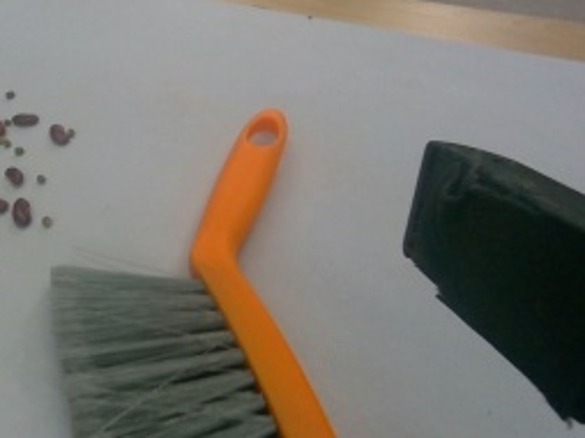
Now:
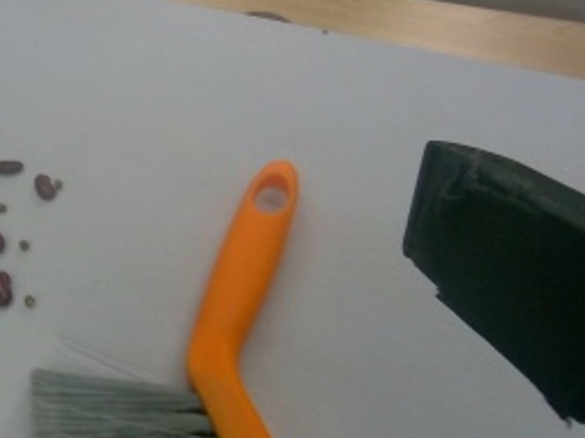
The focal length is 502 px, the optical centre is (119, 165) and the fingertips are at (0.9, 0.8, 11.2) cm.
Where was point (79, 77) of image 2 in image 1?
[88, 50]
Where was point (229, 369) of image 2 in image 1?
[228, 260]
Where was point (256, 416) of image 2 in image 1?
[253, 295]
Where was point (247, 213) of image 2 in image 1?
[242, 149]
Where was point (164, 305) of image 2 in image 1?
[169, 223]
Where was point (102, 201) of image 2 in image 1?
[111, 145]
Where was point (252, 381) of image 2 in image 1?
[250, 272]
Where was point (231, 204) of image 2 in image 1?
[227, 143]
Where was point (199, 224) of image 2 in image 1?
[199, 162]
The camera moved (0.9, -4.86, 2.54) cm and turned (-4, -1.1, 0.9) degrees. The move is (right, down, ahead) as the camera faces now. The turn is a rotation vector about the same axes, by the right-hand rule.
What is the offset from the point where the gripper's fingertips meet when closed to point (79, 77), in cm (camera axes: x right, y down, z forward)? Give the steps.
Same point in image 1: (88, 50)
Lens distortion: small
Without the rotation = (88, 50) rotated by (4, 1.1, -0.9) degrees = (95, 13)
Disparity in y = 13 − 77 = -64 px
Pixels from centre = 13 − 165 = -152 px
Depth = (focal length × move down − pixels from centre × move ahead) / disparity = (502 × (-4.86) − (-152) × 2.54) / (-64) = (-2439.72 − (-386.08)) / (-64) = -2053.64 / (-64) = 32.1 cm
Right of the camera = (x − centre x) × depth / focal length = (79 − 119) × 32.1 / 502 = -2.6 cm
Down from the camera = (y − centre y) × depth / focal length = (77 − 165) × 32.1 / 502 = -5.6 cm
From the fingertips = (right, down, depth) − fingertips = (-2.6, -5.6, 32.1) − (0.9, 0.8, 11.2) = (-3.5, -6.4, 20.9) cm
Between the fingers? no
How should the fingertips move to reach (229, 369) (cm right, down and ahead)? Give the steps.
Same point in image 1: (228, 260)
Lens distortion: small
Without the rotation = (228, 260) rotated by (4, 1.1, -0.9) degrees = (238, 223)
Disparity in y = 223 − 369 = -146 px
Pixels from centre = 223 − 165 = 58 px
Depth = (focal length × move down − pixels from centre × move ahead) / disparity = (502 × (-4.86) − 58 × 2.54) / (-146) = (-2439.72 − 147.32) / (-146) = -2587.04 / (-146) = 17.7 cm
Right of the camera = (x − centre x) × depth / focal length = (229 − 119) × 17.7 / 502 = 3.9 cm
Down from the camera = (y − centre y) × depth / focal length = (369 − 165) × 17.7 / 502 = 7.2 cm
From the fingertips = (right, down, depth) − fingertips = (3.9, 7.2, 17.7) − (0.9, 0.8, 11.2) = (3.0, 6.4, 6.5) cm
Between the fingers? no
